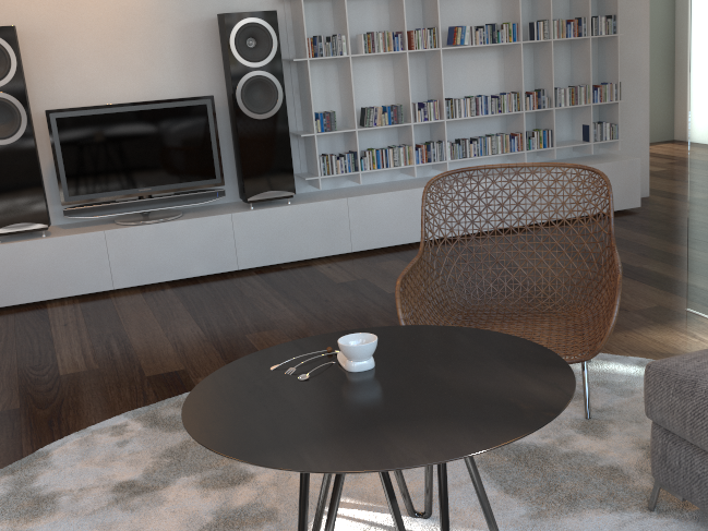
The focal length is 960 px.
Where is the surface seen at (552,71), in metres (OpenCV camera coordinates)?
(1.18, -1.16, 5.73)

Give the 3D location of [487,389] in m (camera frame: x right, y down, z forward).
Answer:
(0.28, 0.26, 2.01)

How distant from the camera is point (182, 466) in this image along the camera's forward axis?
9.48ft

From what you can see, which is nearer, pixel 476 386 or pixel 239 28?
pixel 476 386

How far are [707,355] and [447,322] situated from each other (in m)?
1.24

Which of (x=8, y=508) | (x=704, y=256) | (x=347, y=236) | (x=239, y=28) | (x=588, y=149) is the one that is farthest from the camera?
(x=588, y=149)

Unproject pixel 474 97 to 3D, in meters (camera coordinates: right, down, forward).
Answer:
(0.70, -0.98, 5.63)

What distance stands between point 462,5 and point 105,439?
360cm

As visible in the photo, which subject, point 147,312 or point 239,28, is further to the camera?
point 239,28

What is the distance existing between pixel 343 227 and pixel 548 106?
1.50 m

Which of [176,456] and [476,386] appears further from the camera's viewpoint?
[176,456]

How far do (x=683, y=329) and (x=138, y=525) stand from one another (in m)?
2.22

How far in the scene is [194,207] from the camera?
5.41m

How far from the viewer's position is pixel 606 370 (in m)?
3.31

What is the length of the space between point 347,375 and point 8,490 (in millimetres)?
1256

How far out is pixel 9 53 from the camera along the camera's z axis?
4687 mm

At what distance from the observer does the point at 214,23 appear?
5273mm

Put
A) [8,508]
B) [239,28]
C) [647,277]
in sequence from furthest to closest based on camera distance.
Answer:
[239,28] → [647,277] → [8,508]

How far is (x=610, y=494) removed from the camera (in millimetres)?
2452

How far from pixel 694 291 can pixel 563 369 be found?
2.02 m

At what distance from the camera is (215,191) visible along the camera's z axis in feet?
17.2

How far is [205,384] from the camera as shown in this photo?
7.21 feet

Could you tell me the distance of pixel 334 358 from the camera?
7.53 feet
